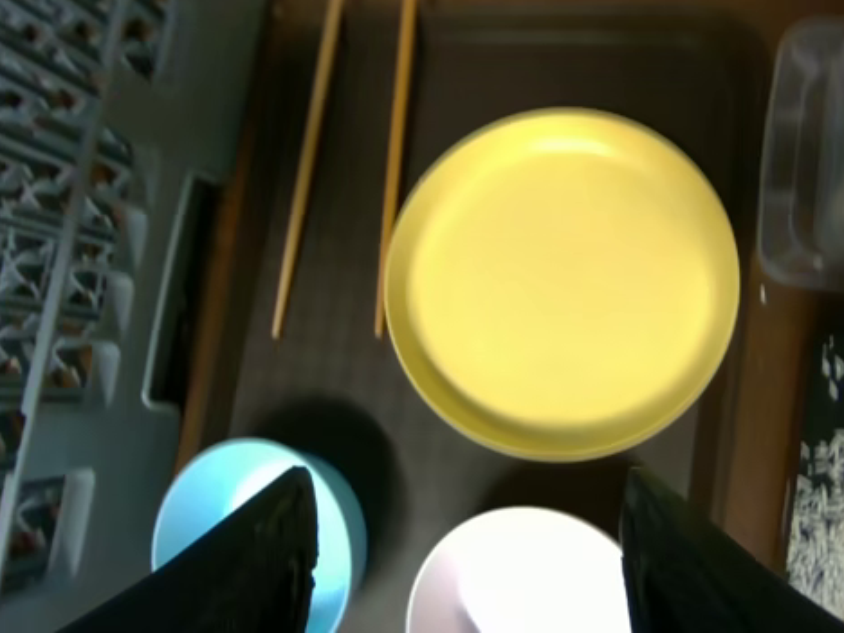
Give the two-axis move, ignoring depth, that centers the gripper on the black tray at pixel (666, 67). [centimeters]
=> 11.3 centimeters to the right, 5.7 centimeters up
quick check: the yellow plate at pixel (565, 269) left or right of the tool tip
=> right
Is the white bowl at pixel (522, 572) further left than the gripper is?
=> nope
What vertical offset, in the gripper frame, lies between the white bowl at pixel (522, 572) and the gripper's approach axis in centimeters?
=> 18.2 centimeters down
What distance is the white bowl at pixel (522, 572) from the camera at in centimeters?
=> approximately 30.4 centimeters
